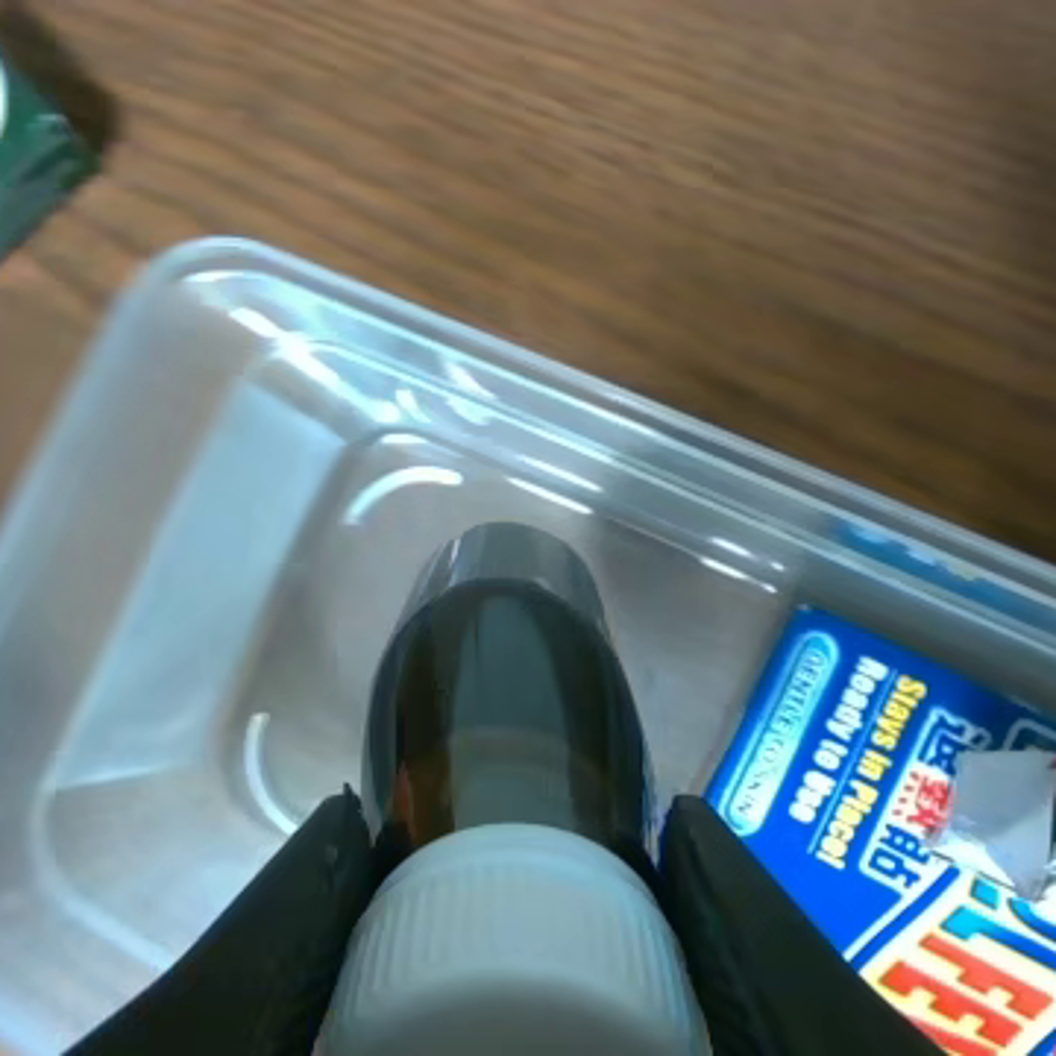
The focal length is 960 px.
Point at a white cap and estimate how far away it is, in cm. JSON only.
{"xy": [514, 951], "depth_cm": 7.1}
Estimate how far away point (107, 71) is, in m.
0.281
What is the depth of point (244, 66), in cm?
27.4
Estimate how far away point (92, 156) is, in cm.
26.6
